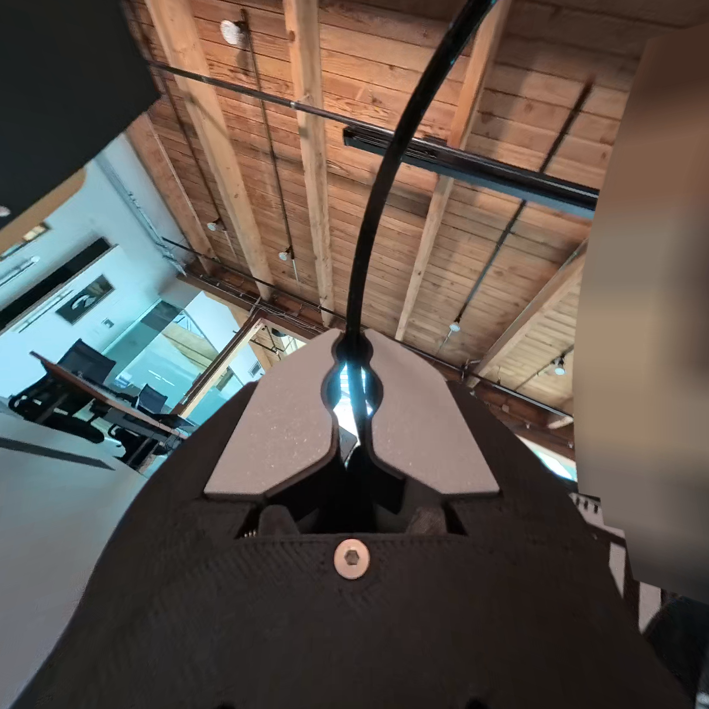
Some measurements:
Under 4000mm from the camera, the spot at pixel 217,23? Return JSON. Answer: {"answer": true}
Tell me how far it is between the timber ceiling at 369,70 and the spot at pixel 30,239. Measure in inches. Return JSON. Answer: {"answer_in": 169.1}
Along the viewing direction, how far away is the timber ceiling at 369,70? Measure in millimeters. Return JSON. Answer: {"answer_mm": 2167}
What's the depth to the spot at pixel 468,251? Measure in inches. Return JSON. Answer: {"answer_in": 116.0}
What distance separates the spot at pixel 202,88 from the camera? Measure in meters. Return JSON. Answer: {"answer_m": 2.759}
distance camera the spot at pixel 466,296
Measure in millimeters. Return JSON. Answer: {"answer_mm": 3408}
